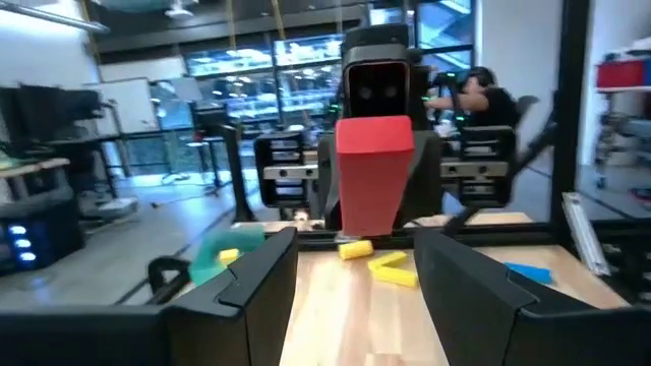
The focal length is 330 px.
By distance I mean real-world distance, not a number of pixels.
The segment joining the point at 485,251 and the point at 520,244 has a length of 0.08 m.
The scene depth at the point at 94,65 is 4.58 m.
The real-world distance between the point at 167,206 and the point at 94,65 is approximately 2.29 m.
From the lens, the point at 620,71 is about 2.61 m away.
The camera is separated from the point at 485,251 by 0.66 m.
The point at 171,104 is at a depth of 4.46 m.
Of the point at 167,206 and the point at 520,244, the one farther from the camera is the point at 167,206.
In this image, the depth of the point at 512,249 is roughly 0.65 m.
